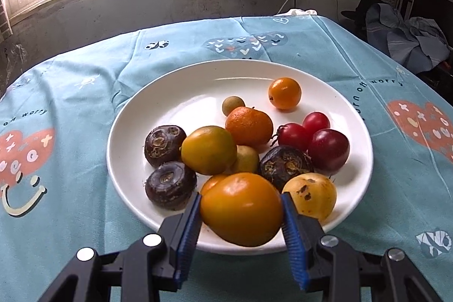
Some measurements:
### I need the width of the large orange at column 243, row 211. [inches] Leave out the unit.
1.5

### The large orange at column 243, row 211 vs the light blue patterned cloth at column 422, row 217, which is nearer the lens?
large orange

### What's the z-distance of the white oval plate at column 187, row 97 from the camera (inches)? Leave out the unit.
10.9

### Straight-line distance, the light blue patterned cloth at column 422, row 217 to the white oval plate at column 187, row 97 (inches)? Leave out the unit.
11.6

